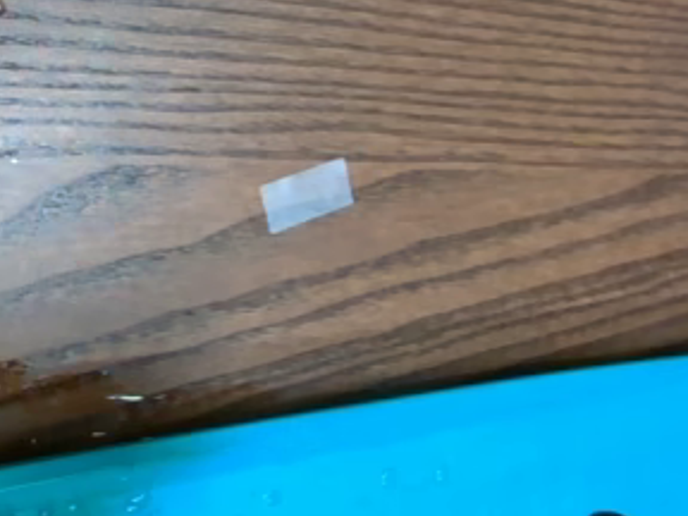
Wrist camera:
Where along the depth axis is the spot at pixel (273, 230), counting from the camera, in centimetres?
The spot at pixel (273, 230) has a depth from the camera of 19.2 cm.
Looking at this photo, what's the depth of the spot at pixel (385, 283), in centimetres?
From where the picture was taken, the spot at pixel (385, 283) is about 21.3 cm away.
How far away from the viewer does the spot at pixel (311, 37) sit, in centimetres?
In camera coordinates, the spot at pixel (311, 37) has a depth of 19.3 cm.
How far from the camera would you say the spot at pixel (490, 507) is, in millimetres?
The spot at pixel (490, 507) appears at a camera distance of 239 mm.
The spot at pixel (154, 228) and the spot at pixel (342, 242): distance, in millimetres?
The real-world distance between the spot at pixel (154, 228) and the spot at pixel (342, 242) is approximately 52 mm.
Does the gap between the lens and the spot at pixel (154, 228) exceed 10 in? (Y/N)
N
